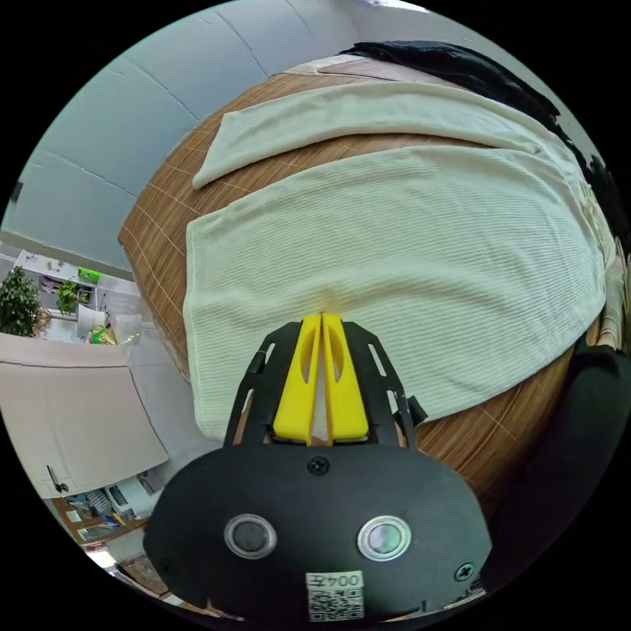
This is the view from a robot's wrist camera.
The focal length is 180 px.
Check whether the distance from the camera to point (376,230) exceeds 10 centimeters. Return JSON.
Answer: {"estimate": true}
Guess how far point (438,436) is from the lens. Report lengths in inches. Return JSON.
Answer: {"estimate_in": 6.8}
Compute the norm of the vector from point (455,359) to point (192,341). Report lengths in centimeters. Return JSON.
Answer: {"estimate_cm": 33.3}
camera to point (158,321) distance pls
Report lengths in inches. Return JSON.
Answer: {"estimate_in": 10.4}
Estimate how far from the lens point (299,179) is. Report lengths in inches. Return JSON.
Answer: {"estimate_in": 8.4}
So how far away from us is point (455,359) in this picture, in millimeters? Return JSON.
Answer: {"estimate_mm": 169}
